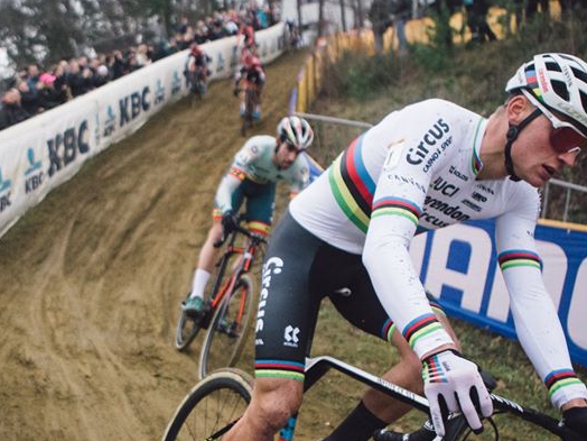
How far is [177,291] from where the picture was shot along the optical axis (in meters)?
7.55

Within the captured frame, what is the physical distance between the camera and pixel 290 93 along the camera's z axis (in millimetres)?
19657

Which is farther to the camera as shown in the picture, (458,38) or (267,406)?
(458,38)

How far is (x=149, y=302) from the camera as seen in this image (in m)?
7.17

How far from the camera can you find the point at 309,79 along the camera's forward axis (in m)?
15.6

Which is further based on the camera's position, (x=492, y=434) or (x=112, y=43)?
(x=112, y=43)

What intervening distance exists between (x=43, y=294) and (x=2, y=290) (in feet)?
1.79

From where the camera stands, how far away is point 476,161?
8.51ft

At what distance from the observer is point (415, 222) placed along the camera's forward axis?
2.27 m

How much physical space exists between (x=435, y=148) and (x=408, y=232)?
0.42 m

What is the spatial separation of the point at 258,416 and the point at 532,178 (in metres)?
1.41

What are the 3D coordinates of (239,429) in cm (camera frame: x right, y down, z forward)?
(-23, 88, 249)

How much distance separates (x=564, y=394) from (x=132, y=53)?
19.1 meters

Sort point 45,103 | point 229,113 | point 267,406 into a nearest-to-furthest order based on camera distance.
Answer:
point 267,406
point 45,103
point 229,113

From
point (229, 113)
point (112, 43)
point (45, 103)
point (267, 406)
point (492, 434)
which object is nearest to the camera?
point (267, 406)

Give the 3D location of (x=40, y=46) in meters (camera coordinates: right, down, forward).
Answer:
(-14.59, -10.08, 33.59)

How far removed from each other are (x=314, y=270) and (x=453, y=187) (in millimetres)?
690

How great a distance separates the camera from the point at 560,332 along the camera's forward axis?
2.50 meters

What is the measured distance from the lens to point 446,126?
8.36ft

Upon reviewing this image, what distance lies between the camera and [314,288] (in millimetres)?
2819

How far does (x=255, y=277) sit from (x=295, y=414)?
398cm

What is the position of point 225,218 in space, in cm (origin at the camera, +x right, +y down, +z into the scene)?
(-62, -2, 543)

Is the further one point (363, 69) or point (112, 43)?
point (112, 43)
